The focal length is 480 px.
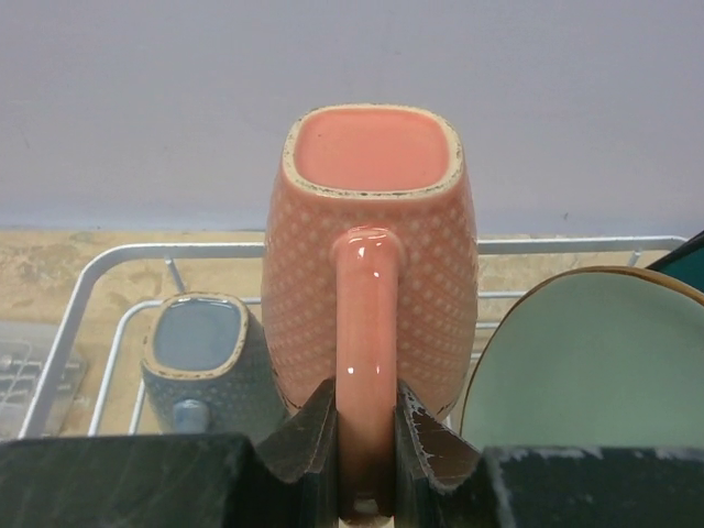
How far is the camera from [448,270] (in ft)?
0.420

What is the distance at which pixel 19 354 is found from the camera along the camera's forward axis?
0.915 feet

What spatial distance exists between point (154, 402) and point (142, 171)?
0.215 meters

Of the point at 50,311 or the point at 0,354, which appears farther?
the point at 50,311

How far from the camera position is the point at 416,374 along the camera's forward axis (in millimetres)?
141

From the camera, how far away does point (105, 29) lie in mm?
279

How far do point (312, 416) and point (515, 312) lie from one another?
0.139m

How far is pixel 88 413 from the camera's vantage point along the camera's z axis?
0.984ft

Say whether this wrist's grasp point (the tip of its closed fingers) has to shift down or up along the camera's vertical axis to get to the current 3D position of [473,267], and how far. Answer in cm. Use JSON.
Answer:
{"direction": "up", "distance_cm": 3.7}

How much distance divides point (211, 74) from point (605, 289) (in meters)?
0.255

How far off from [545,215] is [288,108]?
22.0 cm

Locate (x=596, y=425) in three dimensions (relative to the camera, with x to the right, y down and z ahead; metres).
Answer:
(0.092, 0.060, 0.172)

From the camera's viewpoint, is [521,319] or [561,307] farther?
[521,319]

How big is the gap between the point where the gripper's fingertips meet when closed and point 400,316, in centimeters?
3.1

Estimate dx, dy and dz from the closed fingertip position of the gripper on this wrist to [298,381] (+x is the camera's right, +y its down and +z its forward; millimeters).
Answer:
(-22, 0, 9)

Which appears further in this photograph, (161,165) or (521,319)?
(161,165)

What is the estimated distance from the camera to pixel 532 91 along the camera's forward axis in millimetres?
301

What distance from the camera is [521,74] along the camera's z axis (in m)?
0.292

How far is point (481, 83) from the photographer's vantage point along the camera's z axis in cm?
29.7

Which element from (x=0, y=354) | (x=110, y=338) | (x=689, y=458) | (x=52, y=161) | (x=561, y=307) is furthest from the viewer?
(x=52, y=161)

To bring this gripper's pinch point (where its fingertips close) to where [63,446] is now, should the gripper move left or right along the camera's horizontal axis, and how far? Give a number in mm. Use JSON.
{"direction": "left", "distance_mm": 25}

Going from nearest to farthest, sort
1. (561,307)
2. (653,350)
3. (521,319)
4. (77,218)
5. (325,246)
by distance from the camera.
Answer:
(325,246) → (653,350) → (561,307) → (521,319) → (77,218)

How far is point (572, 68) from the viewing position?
0.287 m

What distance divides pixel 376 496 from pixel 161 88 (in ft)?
0.954

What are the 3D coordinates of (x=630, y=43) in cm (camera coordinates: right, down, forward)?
(16.4, -13.0, 27.2)

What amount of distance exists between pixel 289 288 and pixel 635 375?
4.68 inches

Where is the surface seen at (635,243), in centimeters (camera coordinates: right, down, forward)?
(14.9, -1.1, 24.3)
